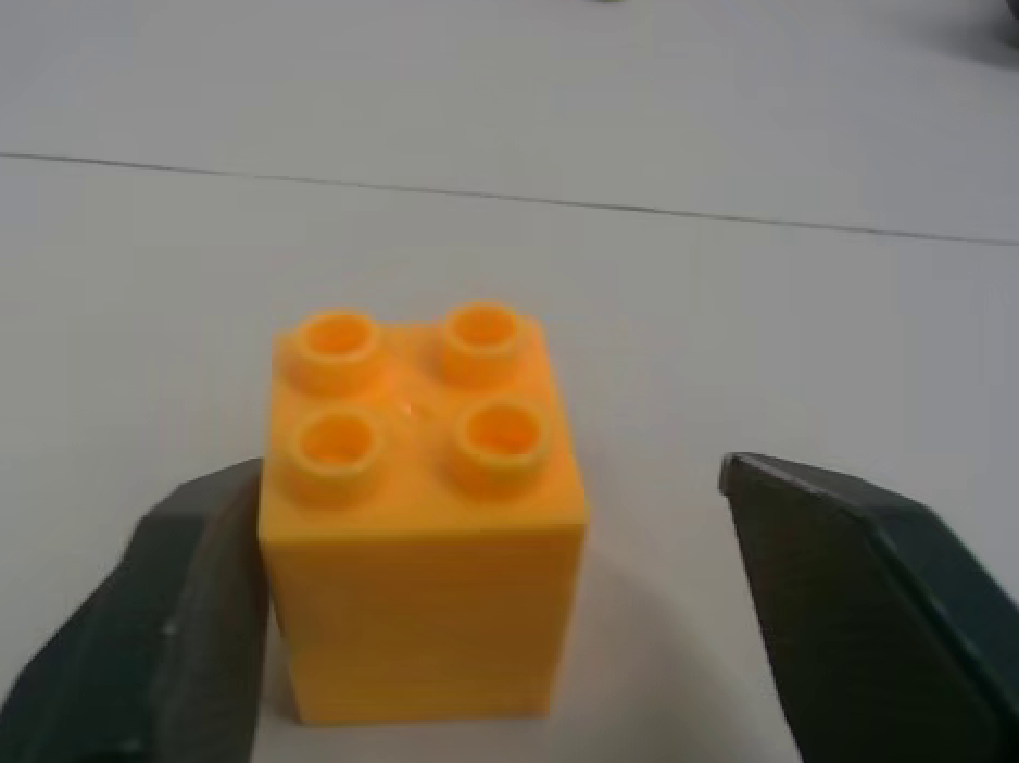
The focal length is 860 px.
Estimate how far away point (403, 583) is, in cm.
8.5
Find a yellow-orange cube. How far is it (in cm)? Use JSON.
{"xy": [420, 516], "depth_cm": 8.1}
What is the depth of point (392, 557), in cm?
8.2
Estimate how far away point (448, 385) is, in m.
0.095
